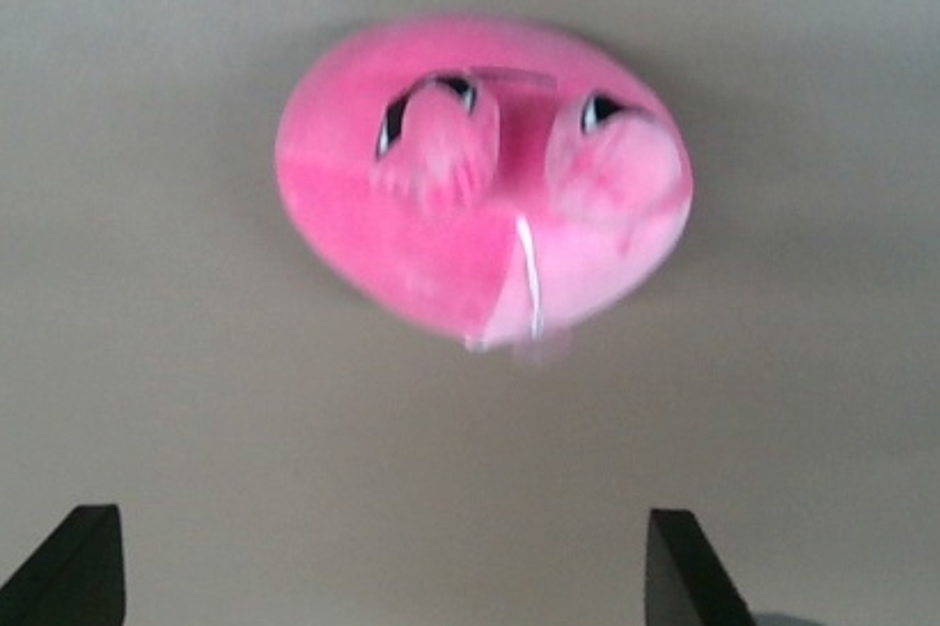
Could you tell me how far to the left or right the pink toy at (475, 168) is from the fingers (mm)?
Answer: Right: 22 mm
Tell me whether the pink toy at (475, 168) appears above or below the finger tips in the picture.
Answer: Above
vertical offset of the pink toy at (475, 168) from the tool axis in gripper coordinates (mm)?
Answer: Up: 69 mm
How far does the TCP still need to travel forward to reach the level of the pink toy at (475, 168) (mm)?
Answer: About 137 mm
